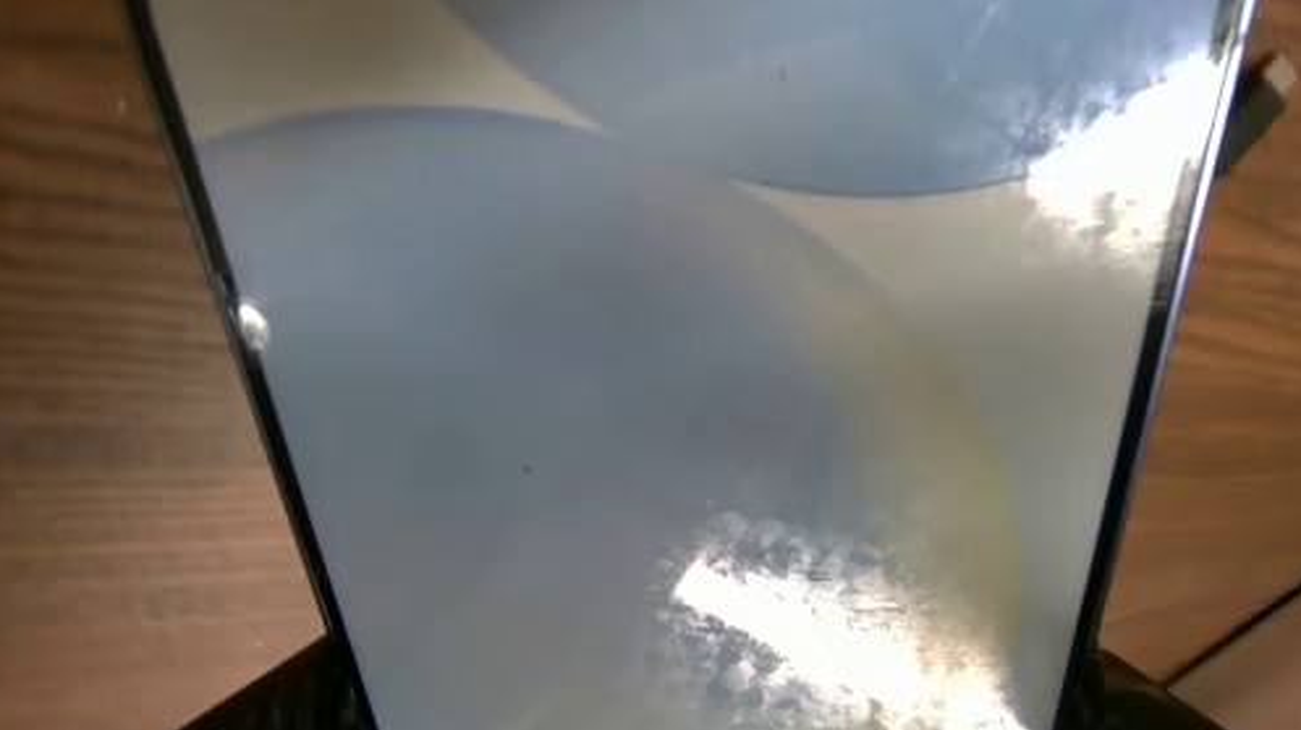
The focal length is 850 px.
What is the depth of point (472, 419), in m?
0.072
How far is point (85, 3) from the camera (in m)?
0.110
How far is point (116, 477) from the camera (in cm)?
15.2
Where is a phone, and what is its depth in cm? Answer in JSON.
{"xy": [695, 200], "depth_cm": 6.3}
